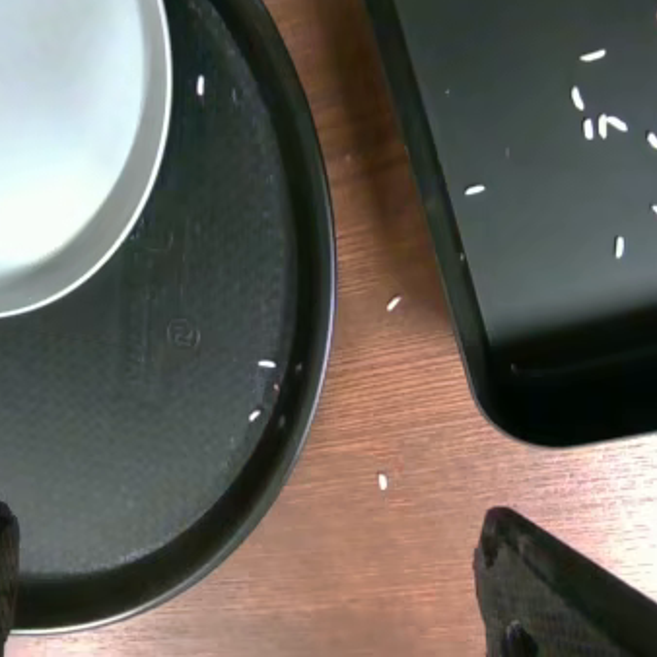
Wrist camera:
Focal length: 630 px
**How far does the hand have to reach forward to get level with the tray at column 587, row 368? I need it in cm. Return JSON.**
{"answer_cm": 12.1}

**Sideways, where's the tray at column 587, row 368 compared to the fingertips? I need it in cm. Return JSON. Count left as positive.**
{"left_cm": -12.0}

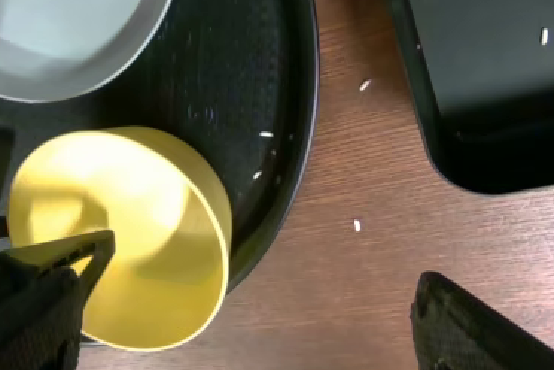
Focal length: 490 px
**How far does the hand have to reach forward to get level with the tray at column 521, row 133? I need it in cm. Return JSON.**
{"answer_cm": 12.1}

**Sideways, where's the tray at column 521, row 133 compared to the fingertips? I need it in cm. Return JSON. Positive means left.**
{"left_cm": -12.3}

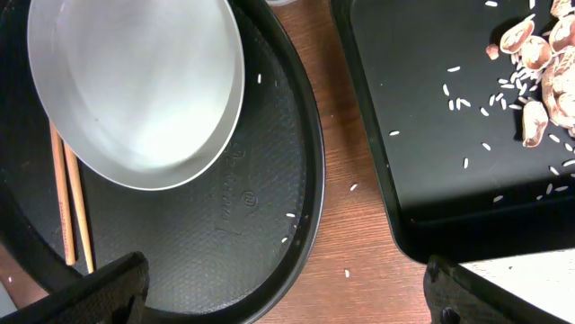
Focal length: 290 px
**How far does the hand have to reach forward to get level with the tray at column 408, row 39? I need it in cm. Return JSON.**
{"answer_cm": 13.0}

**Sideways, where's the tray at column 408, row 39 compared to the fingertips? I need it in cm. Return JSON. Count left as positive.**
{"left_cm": -7.8}

